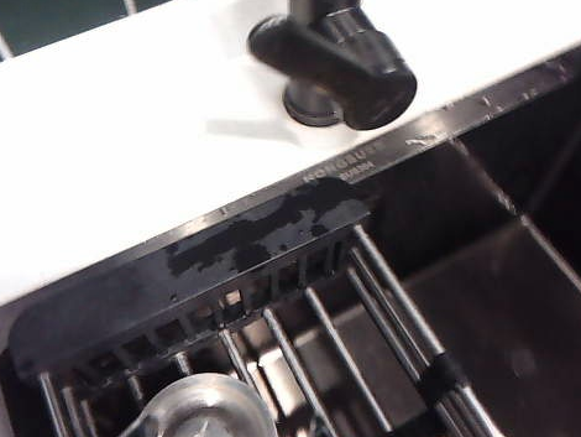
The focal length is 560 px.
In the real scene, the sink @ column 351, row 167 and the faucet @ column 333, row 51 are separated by 120 millimeters, point to point.
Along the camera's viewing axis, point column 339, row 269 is 386 millimeters out.
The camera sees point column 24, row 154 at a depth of 365 millimeters.
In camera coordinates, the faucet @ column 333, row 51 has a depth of 244 millimeters.
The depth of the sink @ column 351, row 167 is 355 millimeters.
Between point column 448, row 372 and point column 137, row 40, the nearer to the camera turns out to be point column 448, row 372.
